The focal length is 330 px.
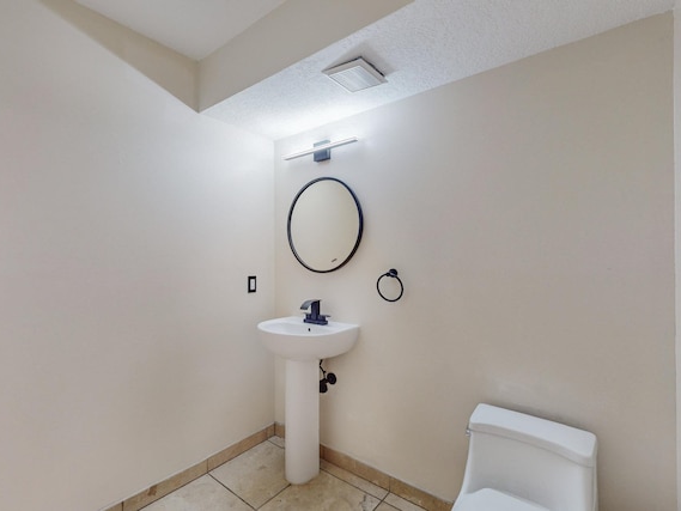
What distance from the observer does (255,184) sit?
7.83 feet

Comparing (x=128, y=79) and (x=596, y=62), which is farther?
(x=128, y=79)

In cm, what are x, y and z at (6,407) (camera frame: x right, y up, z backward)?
(-139, -63, -137)

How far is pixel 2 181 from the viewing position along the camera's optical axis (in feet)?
4.45

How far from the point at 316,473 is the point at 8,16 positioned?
107 inches

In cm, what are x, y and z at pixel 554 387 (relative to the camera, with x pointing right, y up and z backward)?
(91, -56, -141)

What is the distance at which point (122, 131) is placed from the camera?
171 cm

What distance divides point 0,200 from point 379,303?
1801 millimetres

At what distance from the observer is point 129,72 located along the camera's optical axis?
1.74m

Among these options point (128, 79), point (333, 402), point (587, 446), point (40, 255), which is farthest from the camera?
point (333, 402)

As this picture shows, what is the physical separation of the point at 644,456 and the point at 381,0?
199 centimetres

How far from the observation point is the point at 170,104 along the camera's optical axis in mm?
1914

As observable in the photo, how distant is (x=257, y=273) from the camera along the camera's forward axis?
2.41 meters

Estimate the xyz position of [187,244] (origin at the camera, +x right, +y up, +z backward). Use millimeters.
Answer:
(-927, 65, -1993)

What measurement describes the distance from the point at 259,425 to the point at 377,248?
1.57 meters

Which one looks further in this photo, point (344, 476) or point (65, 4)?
point (344, 476)

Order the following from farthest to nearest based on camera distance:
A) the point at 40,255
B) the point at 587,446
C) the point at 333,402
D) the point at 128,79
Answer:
the point at 333,402 > the point at 128,79 > the point at 40,255 > the point at 587,446

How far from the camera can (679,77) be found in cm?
113

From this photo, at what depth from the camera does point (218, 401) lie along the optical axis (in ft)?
7.00

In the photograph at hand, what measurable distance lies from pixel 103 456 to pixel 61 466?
17 cm

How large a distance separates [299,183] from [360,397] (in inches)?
58.2

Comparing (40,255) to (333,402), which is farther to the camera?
(333,402)

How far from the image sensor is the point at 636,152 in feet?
4.15
